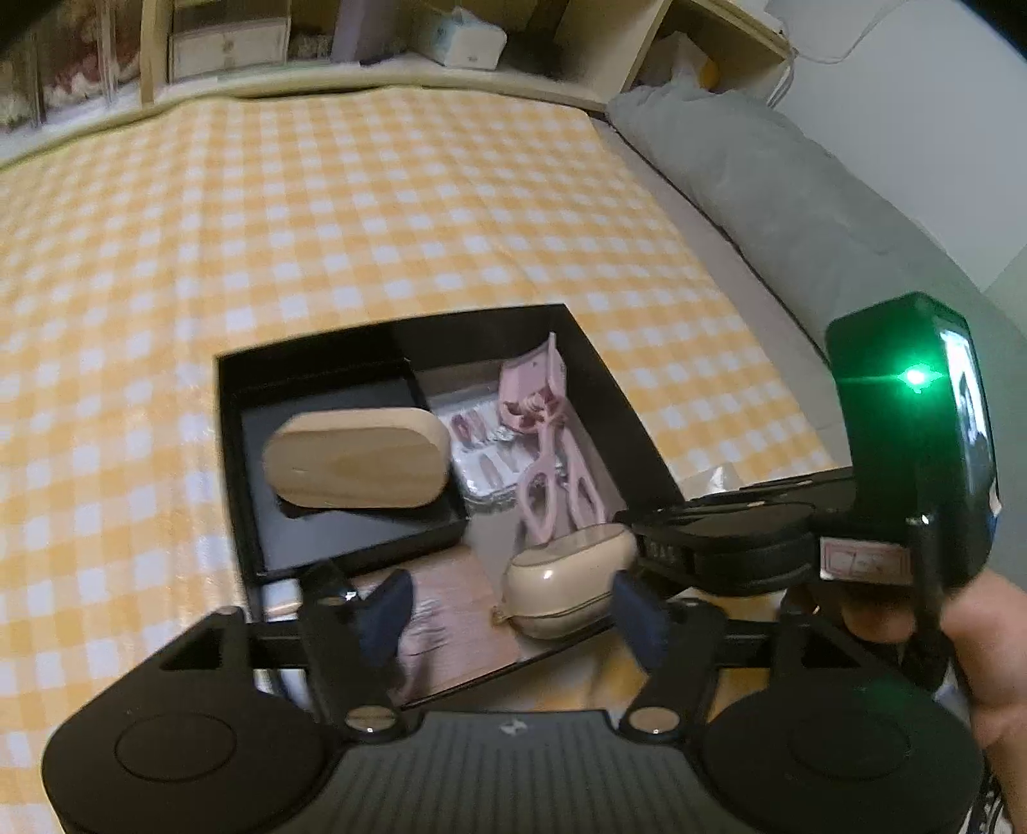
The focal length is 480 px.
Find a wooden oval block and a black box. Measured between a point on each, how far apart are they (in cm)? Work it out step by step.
Wooden oval block: at (355, 459), depth ≈ 19.7 cm
Black box: at (617, 391), depth ≈ 24.4 cm
Gap across the image ≈ 12.7 cm
Depth gap = 24.4 − 19.7 = 4.7 cm
Total distance = √(gap across the image² + depth gap²) = √(12.7² + 4.7²) = 13.5 cm
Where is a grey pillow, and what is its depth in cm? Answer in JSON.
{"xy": [769, 186], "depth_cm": 46.6}
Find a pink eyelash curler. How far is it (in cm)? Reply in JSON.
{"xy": [547, 448], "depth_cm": 28.2}
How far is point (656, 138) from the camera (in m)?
0.535
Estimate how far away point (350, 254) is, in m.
0.327
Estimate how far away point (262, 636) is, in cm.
8.8
